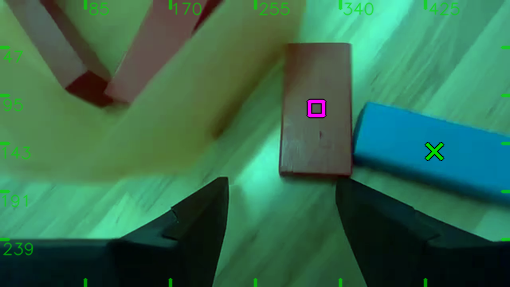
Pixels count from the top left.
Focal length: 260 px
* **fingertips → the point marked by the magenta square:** 3.8 centimeters.
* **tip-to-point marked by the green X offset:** 5.9 centimeters to the right; 1.9 centimeters up; 0.3 centimeters back.
